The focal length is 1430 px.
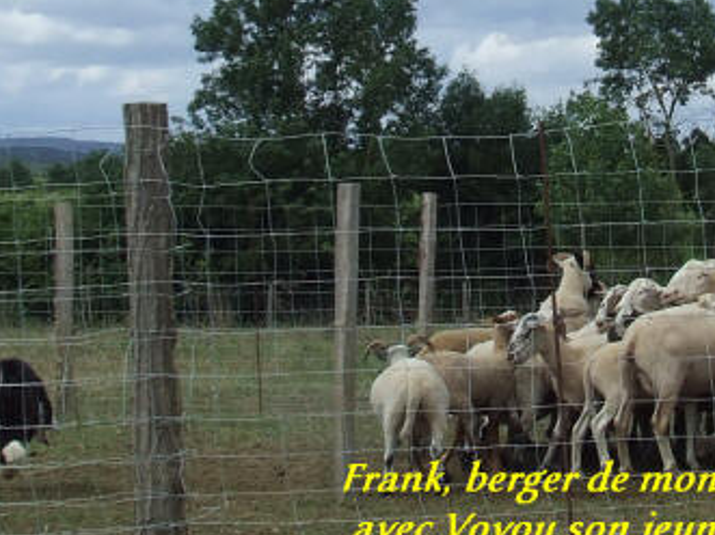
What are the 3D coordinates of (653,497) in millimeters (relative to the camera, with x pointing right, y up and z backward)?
(2069, -1615, -9901)

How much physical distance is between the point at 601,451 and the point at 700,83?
35.9 meters

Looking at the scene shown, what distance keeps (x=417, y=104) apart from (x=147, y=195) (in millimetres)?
31449

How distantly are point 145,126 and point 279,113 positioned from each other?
31242 mm

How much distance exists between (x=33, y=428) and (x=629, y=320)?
5029mm

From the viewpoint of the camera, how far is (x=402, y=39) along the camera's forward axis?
3918cm

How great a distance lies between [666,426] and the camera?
432 inches

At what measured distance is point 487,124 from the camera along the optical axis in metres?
28.1

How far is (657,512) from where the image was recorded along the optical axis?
9.08 m

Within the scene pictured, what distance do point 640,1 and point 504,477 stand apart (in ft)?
125

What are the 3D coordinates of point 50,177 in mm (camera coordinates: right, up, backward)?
(-1583, 465, -7651)

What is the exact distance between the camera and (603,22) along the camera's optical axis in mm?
48003

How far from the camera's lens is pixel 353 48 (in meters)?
38.4

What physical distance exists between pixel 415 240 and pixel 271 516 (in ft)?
35.2

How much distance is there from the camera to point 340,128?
3789 cm

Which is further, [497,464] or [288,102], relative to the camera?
[288,102]

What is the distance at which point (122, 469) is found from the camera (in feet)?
41.7

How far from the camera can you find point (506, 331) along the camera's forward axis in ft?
38.0

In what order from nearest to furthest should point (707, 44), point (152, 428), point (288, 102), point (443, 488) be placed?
point (152, 428) → point (443, 488) → point (288, 102) → point (707, 44)

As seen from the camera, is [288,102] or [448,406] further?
[288,102]

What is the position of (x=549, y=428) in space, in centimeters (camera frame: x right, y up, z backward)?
(173, -145, -1280)

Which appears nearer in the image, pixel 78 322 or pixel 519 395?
pixel 519 395

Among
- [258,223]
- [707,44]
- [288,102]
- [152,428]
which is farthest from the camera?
[707,44]
